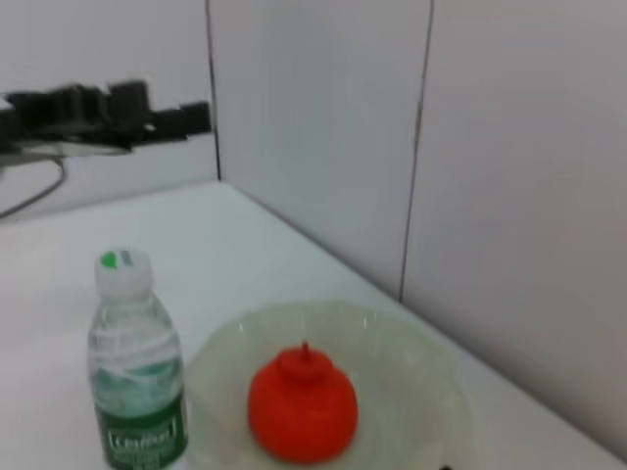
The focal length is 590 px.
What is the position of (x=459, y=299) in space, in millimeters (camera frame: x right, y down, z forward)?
(141, 63, 601)

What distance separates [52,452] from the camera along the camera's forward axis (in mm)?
459

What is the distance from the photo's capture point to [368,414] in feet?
1.621

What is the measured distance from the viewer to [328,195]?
0.733 m

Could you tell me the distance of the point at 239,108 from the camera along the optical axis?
2.760ft

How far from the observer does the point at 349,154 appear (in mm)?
681

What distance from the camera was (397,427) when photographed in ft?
1.574

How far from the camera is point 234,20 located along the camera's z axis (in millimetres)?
786

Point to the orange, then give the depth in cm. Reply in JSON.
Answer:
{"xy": [303, 405], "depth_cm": 44.3}

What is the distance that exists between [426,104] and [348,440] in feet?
1.036

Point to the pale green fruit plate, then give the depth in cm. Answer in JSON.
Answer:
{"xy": [422, 385], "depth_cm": 49.0}

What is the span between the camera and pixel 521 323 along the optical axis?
54.3 cm

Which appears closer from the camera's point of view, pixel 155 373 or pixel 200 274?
pixel 155 373

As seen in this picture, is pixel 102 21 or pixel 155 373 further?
pixel 102 21

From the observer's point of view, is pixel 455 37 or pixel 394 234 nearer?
pixel 455 37

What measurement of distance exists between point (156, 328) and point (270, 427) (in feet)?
0.412

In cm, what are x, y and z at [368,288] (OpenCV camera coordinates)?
(5.6, 6.0, 68.0)

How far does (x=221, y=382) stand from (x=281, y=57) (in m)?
0.421

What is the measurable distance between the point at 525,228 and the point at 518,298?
66 millimetres

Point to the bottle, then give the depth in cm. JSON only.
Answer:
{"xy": [138, 383], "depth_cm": 37.6}
